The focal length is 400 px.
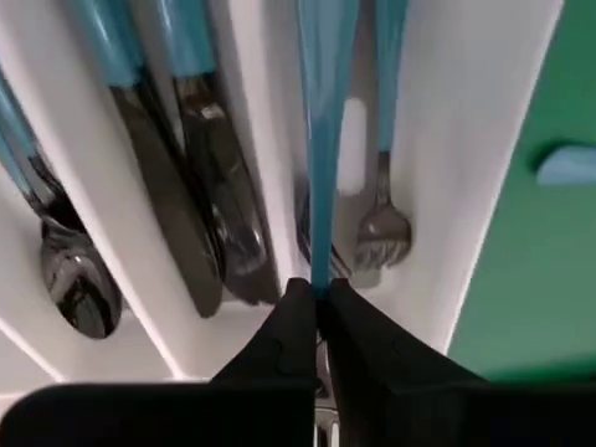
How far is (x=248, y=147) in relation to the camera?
138mm

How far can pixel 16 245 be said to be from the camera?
6.37 inches

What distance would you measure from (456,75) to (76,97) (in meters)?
0.113

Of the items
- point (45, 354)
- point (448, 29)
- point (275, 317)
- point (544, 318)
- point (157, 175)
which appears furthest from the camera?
point (544, 318)

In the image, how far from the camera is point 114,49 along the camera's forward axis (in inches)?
4.43

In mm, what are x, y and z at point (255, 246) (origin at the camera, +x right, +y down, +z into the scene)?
(-18, 10, 168)

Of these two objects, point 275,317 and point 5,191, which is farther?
point 5,191

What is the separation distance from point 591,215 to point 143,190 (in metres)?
0.198

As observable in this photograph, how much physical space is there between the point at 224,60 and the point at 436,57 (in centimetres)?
6.3

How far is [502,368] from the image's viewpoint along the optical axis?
30.2 centimetres

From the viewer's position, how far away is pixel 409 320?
19.2 centimetres

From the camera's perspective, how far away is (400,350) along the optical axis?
0.226 feet

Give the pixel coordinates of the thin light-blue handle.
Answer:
(318, 270)

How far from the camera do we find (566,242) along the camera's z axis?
0.674ft

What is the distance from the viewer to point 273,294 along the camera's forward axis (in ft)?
0.624

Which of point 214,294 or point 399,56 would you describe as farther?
point 214,294

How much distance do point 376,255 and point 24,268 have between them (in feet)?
0.503

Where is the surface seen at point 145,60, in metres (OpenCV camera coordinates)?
(-0.047, -0.050, 0.120)
